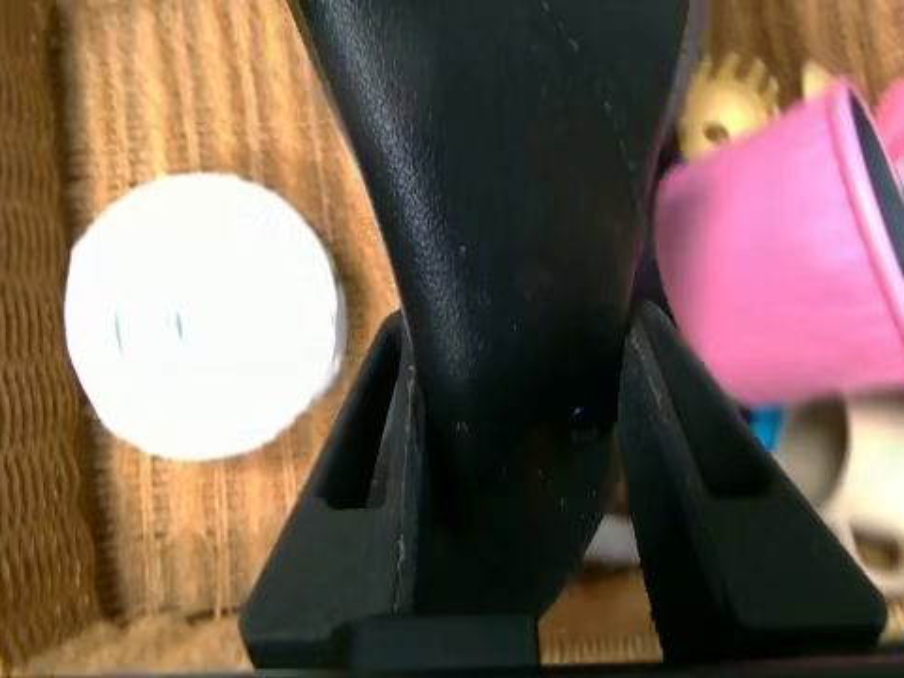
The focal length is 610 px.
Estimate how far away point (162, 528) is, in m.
0.251
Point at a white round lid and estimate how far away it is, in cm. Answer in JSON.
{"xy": [200, 315], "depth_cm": 23.1}
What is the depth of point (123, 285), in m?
0.220
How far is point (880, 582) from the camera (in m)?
0.185
